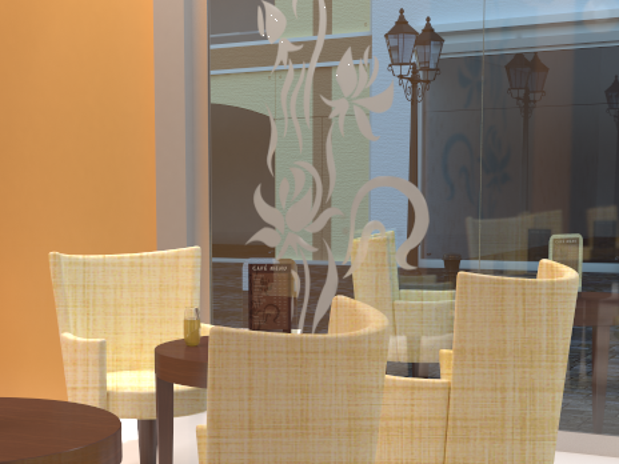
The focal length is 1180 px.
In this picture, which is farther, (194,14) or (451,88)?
(194,14)

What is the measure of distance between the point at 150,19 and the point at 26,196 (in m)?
1.45

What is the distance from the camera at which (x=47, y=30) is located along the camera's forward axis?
19.0 feet

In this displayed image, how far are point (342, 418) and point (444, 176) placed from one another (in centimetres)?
370

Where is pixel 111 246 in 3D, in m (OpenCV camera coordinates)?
(-1.06, 0.07, 6.27)

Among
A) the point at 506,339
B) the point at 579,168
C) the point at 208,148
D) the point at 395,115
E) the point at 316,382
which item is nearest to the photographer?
the point at 316,382

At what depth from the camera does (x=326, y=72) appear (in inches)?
246

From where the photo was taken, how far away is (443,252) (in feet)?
19.7

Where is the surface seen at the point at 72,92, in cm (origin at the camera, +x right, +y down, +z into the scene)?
(-120, -71, 597)

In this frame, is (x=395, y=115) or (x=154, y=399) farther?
(x=395, y=115)

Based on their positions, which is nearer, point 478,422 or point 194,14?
point 478,422

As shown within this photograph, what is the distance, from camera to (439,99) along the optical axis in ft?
19.7

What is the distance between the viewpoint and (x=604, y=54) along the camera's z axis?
564cm

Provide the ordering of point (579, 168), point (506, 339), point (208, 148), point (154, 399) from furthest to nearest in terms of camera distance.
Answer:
point (208, 148) → point (579, 168) → point (154, 399) → point (506, 339)

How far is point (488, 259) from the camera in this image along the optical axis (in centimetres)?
590

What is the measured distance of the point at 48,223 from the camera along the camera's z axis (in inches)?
228

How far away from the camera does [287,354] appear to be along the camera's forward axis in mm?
2277

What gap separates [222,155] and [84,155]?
834 millimetres

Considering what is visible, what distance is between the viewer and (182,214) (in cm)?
658

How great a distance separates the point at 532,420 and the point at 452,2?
275 centimetres

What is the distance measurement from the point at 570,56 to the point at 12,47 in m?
2.59

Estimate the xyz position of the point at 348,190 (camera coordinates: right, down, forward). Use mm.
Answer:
(199, -214, 6223)

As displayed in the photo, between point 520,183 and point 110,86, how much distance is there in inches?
85.3
